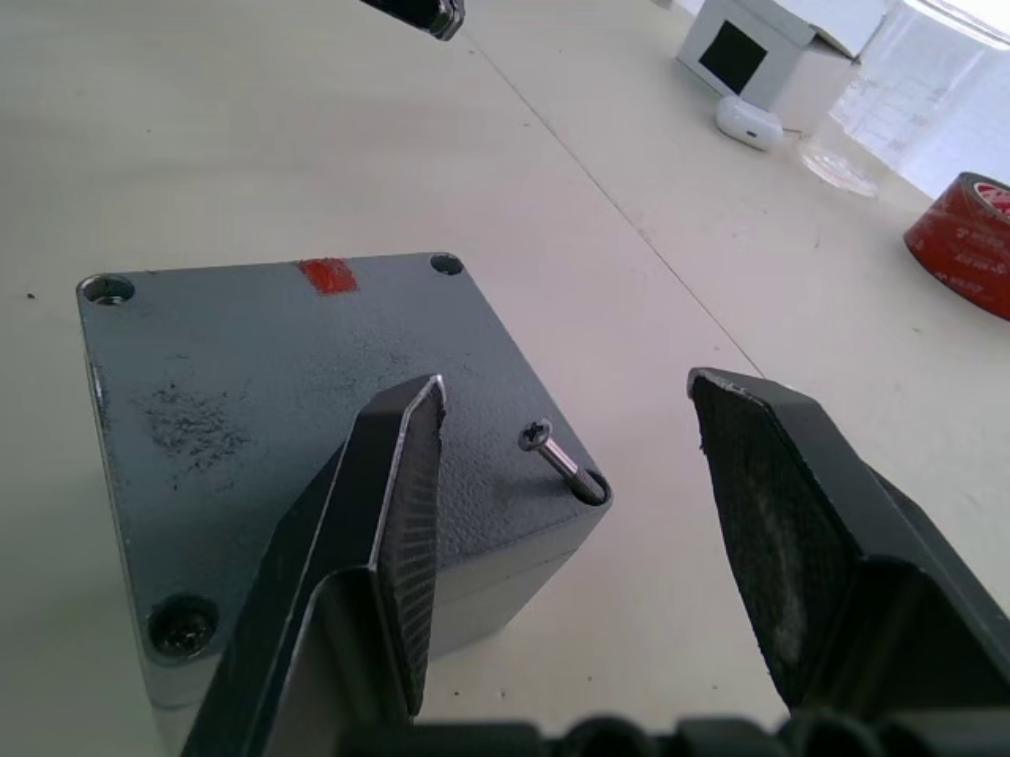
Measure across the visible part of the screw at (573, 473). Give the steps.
Physical span ≈ 2.0 cm
Edge pixels: (526, 426), (602, 502)
Apparent span = √((602 - 526)² + (502 - 426)²) = 107 px
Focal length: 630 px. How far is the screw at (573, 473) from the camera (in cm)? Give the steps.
Distance = focal length × physical span / apparent span = 630 × 2.0 / 107 = 11.8 cm
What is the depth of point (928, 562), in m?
0.059
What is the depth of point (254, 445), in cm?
10.0
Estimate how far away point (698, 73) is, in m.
0.518
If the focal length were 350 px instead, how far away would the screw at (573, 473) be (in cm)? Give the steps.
Distance = focal length × physical span / apparent span = 350 × 2.0 / 107 = 6.5 cm
